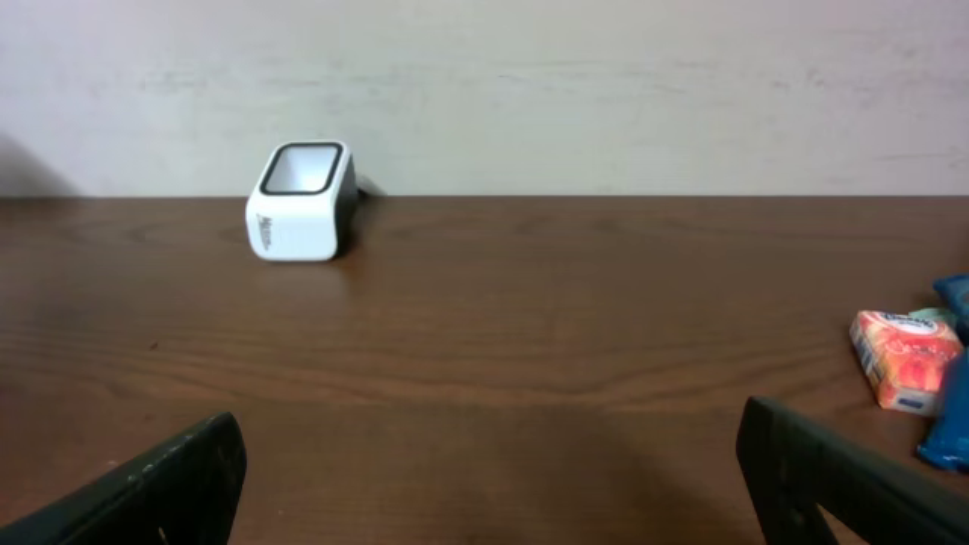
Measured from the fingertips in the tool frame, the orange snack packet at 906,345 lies 10.6 inches to the right, 3.9 inches down and 7.5 inches forward.
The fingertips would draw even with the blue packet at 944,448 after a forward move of 5.1 inches.
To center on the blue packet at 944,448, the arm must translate right.
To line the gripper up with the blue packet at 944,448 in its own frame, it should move 9.8 inches to the right and 4.9 inches down.
